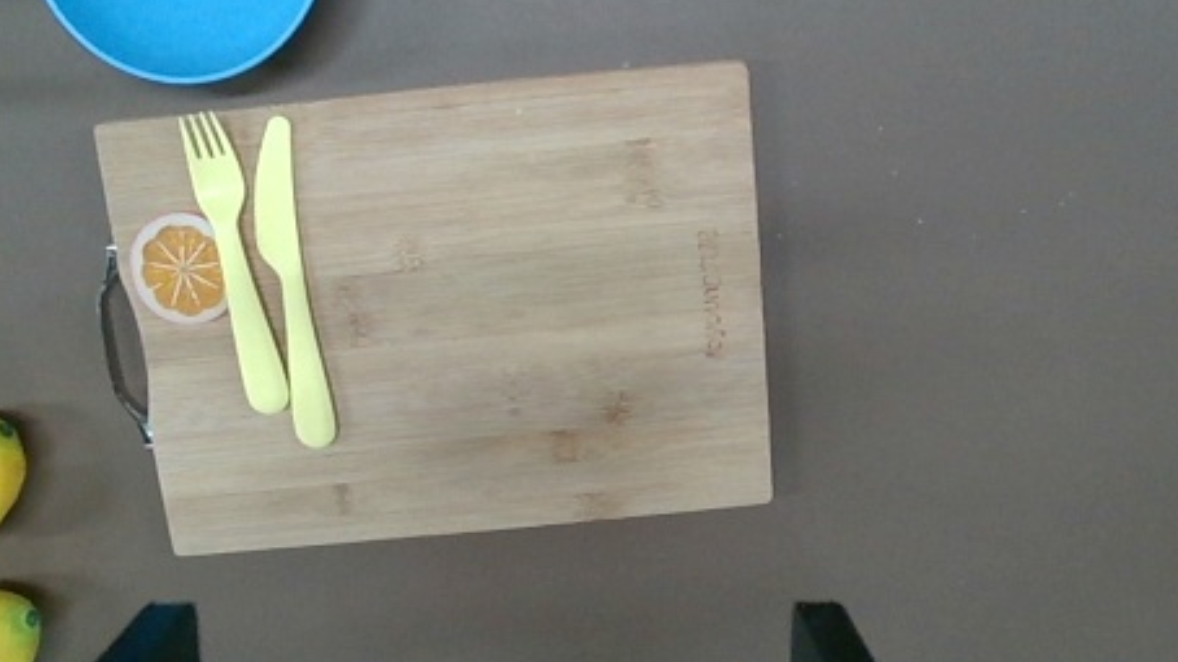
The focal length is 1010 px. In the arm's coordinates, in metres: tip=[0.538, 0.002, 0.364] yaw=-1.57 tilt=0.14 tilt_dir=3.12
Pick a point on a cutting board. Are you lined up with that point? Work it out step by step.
Cutting board: pixel (533, 253)
Spot straight below the gripper: (543, 209)
Error right in the picture ≈ -0.006 m
Error up in the picture ≈ -0.022 m
Picture right, in the arm's axes = (cos(yaw), sin(yaw)) = (cos(-1.57), sin(-1.57)) = (0.001, -1.000)
Picture up, in the arm's axes = (-sin(yaw), cos(yaw)) = (1.000, 0.001)
Move = error right × picture right + error up × picture up = -0.006 × (0.001, -1.000) + (-0.022) × (1.000, 0.001) = (-0.022, 0.006) m
New position = tip + move = (0.538, 0.002) + (-0.022, 0.006) = (0.516, 0.008) m
Length of the move = √((-0.022)² + 0.006²) = 0.023 m
Lined up (within 0.02 m)? 0.023 ≥ 0.02, so no
